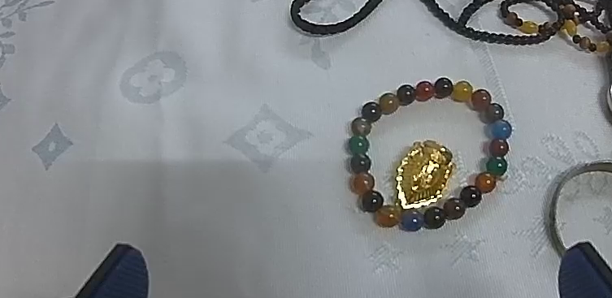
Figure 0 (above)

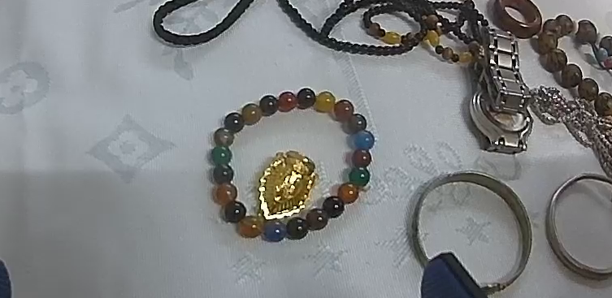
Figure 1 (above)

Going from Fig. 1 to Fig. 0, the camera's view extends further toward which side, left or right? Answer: left
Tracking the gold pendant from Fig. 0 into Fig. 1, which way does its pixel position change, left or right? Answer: left
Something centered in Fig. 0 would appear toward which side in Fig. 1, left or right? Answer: left
